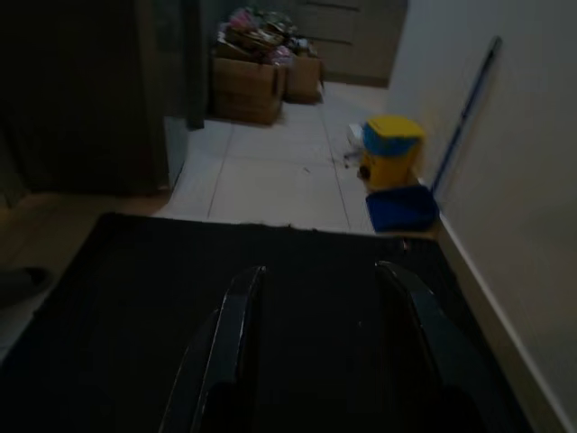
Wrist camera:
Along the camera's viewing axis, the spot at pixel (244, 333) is 7.9cm out.
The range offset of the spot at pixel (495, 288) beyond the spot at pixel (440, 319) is 94.3cm.
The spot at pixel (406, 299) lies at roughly 8.4cm from the camera.
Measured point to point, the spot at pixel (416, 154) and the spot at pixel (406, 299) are 161.5cm apart.
